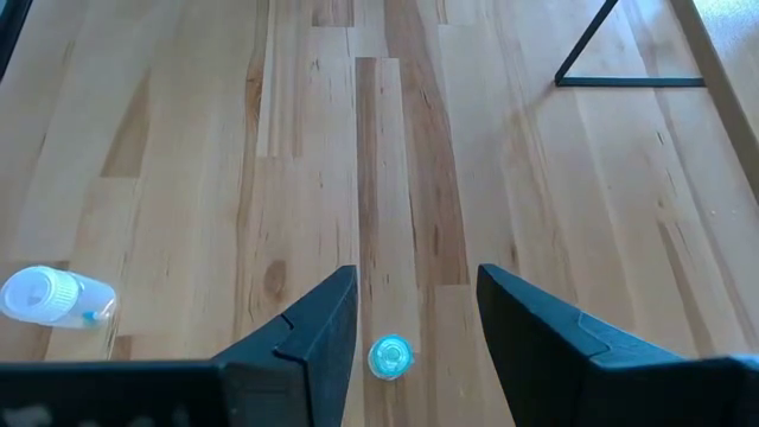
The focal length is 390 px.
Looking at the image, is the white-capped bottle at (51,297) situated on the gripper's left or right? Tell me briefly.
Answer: For the white-capped bottle at (51,297), it's left.
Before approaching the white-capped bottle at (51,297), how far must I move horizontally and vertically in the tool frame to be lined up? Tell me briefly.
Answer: It's 21.0 centimetres to the left and 7.0 centimetres down.
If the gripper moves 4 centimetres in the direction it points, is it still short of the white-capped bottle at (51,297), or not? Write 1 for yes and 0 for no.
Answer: 1
